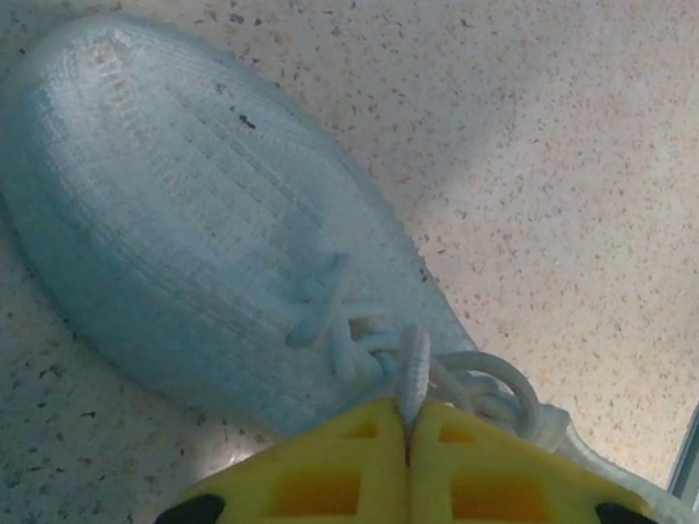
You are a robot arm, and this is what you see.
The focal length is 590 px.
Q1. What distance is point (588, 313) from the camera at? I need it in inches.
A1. 12.1 inches

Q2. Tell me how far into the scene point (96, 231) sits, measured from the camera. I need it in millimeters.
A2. 140 millimeters

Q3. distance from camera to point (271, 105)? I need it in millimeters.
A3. 173 millimeters

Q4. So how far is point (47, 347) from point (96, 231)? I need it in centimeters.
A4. 4.4 centimeters

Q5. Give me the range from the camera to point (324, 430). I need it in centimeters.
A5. 8.3 centimeters

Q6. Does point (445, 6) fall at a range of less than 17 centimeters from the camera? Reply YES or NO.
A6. NO

